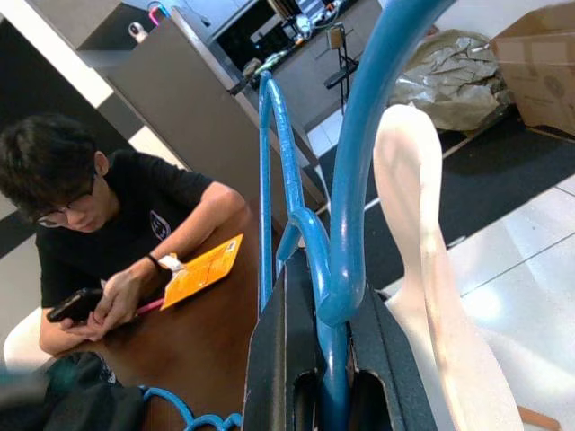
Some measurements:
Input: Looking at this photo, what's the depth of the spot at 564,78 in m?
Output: 1.11
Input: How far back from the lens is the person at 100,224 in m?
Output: 0.84
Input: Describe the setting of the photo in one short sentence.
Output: It is an indoor room with a brown table and a tiled floor.
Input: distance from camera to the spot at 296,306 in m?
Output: 0.08
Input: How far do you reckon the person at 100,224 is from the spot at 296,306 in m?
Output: 0.87
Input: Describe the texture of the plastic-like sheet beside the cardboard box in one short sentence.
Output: It is crumpled and wrinkled, with a slightly shiny look.
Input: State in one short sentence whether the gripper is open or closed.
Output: The gripper appears closed, with its blue loops close together.
